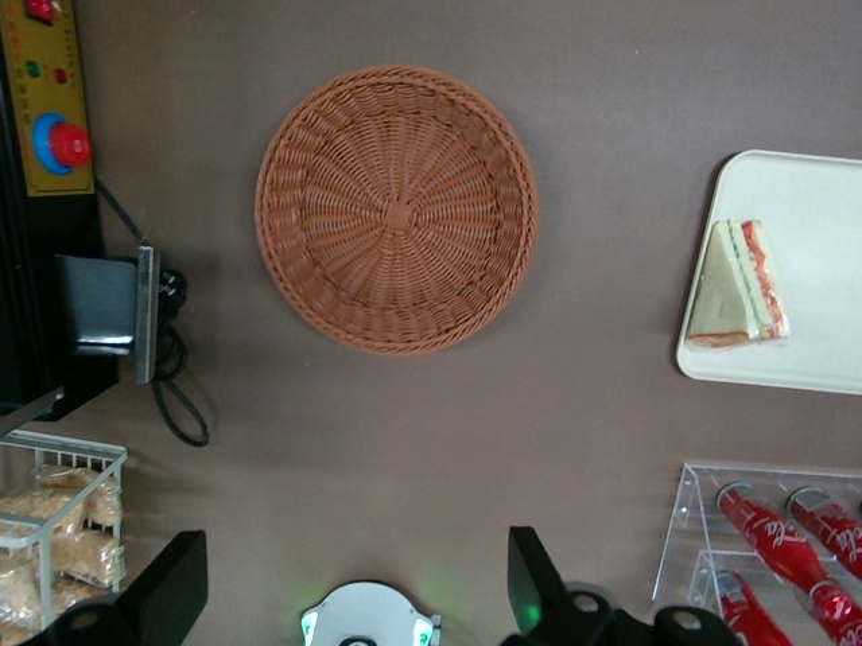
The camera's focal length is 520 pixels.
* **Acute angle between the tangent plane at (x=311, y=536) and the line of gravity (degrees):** 90 degrees
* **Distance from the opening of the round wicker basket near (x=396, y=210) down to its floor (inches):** 1.8 in
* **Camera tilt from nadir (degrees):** 16 degrees
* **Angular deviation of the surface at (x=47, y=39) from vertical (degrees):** 0 degrees
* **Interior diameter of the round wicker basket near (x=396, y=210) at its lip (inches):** 10.7 in
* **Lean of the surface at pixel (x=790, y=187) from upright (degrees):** 89 degrees
